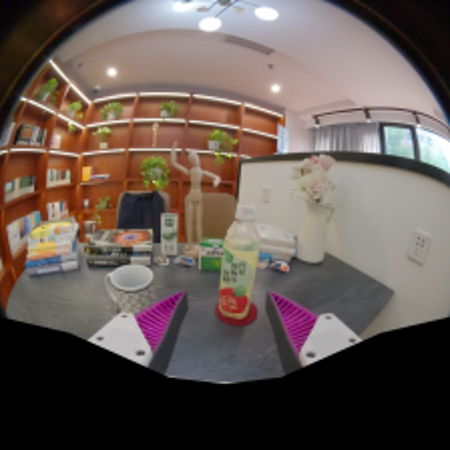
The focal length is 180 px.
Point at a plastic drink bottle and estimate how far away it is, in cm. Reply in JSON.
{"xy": [242, 244], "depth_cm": 25.5}
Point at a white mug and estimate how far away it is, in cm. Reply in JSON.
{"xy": [133, 280], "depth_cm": 26.4}
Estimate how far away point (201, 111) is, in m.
2.207
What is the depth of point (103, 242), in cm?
46.0
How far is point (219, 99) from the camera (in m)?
2.072
